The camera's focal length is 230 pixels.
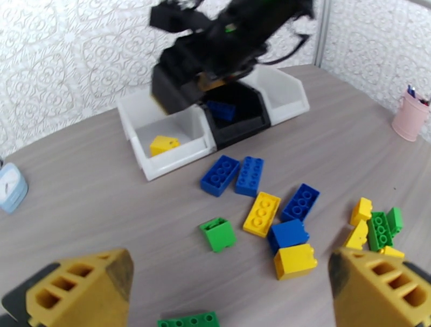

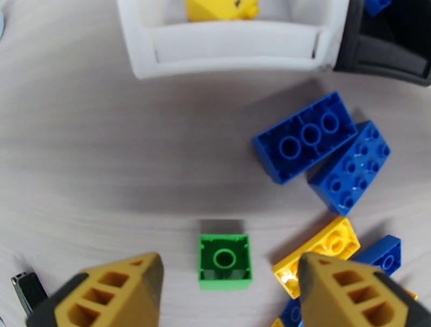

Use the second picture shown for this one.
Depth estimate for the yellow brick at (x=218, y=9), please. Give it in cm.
Estimated at 11.4 centimeters.

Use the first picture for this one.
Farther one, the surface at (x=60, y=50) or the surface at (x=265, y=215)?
That's the surface at (x=60, y=50).

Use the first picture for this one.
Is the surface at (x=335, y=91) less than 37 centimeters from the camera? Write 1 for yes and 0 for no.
0

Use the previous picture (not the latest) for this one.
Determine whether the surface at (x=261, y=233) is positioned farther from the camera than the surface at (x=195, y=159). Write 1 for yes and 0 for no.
0

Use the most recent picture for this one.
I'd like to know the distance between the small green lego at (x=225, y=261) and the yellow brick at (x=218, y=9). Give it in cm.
Around 15.5 centimeters.

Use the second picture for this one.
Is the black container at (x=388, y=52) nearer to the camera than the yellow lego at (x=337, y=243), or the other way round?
The black container is closer.

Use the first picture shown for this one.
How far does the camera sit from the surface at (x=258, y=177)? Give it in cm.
The camera is 33.3 centimeters from the surface at (x=258, y=177).

